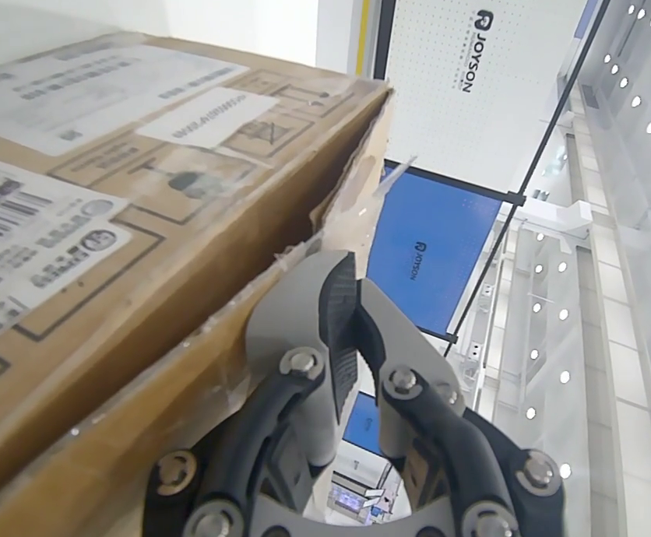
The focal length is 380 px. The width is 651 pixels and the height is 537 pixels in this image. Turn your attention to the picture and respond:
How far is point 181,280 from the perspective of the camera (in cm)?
8.6

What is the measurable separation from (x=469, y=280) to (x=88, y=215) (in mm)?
2908

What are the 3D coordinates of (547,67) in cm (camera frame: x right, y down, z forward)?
(112.5, -103.4, 181.0)

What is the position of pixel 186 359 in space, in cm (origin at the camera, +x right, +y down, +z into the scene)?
(-3.1, 2.1, 8.5)

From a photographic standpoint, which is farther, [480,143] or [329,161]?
[480,143]

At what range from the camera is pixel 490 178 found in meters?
2.253

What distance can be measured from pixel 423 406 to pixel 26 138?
14.3 centimetres

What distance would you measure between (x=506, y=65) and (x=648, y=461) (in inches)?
209.88

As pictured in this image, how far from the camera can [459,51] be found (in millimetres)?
1953

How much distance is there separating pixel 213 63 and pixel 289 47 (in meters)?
0.231

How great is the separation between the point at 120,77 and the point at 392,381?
0.170 m

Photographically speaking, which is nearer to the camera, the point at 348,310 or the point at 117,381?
the point at 117,381

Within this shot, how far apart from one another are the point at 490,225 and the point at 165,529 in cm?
264.2

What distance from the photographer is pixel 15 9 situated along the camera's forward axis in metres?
0.171

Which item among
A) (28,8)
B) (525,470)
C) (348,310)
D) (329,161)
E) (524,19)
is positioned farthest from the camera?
(524,19)

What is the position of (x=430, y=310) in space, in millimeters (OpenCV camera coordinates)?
(885, 350, 3074)

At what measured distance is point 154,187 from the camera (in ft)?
0.343

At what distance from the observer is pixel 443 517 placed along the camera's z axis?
0.060 metres

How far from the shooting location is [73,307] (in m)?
0.074

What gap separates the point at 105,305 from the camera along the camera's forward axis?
7.5cm

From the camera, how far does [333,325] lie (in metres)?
0.107

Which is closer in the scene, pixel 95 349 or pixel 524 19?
pixel 95 349

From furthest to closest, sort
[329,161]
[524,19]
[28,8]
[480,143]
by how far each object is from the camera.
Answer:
[480,143]
[524,19]
[28,8]
[329,161]
